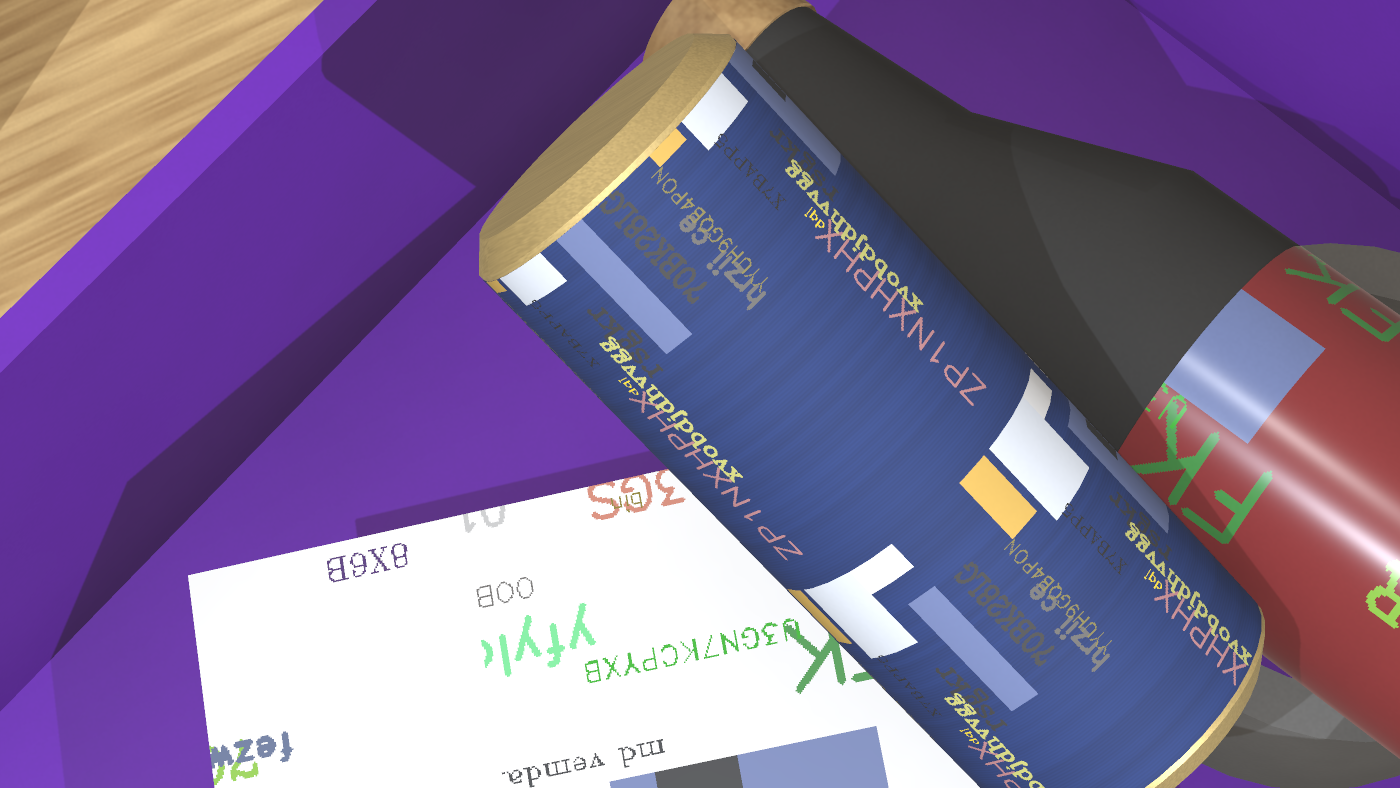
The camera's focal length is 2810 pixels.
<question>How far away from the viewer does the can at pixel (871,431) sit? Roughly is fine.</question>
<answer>0.41 metres</answer>
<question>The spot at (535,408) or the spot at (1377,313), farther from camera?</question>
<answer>the spot at (535,408)</answer>
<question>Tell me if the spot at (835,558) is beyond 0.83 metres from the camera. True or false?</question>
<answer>false</answer>
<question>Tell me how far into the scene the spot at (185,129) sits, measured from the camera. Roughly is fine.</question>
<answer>0.60 metres</answer>
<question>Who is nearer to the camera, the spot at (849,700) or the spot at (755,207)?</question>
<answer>the spot at (755,207)</answer>
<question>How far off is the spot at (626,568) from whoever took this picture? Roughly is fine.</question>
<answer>0.49 metres</answer>
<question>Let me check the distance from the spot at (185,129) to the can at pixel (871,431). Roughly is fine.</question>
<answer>0.23 metres</answer>
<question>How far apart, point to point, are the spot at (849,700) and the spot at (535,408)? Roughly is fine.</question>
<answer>0.12 metres</answer>
